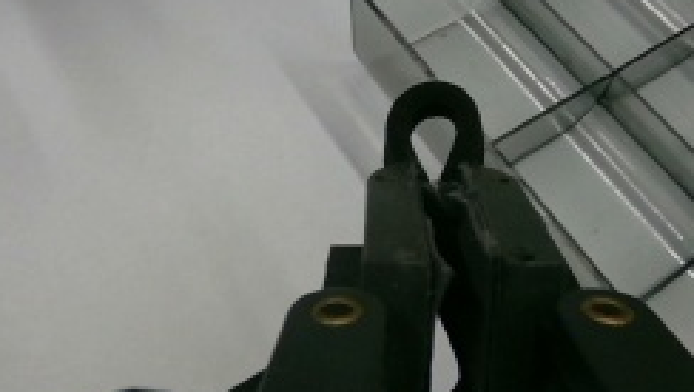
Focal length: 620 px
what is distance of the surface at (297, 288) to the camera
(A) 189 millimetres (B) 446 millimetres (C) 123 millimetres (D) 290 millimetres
A
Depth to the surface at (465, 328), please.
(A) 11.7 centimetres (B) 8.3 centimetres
B
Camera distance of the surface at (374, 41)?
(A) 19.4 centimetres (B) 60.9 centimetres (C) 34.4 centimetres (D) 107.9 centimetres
A
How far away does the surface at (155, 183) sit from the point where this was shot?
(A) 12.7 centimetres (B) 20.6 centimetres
B
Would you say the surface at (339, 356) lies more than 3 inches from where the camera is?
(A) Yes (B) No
B
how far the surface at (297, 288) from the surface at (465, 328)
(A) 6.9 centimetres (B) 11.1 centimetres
B
